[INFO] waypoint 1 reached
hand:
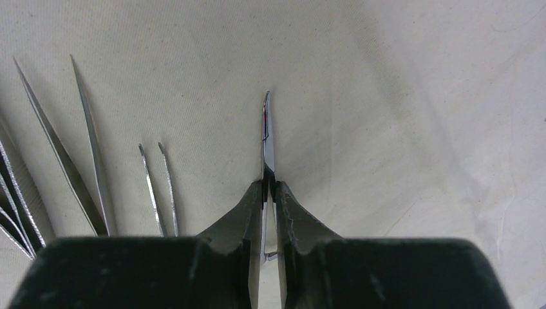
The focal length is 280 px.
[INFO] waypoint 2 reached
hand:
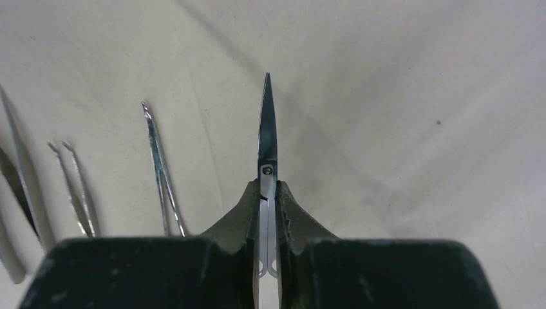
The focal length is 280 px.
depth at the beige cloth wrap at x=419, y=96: 180 mm
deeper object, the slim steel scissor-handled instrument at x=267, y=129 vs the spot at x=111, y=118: the spot at x=111, y=118
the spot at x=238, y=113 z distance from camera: 172 mm
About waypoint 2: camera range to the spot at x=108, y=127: 166 mm
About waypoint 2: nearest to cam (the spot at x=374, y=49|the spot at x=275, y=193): the spot at x=275, y=193
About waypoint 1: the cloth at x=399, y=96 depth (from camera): 142 mm
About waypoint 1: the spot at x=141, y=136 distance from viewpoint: 119 mm
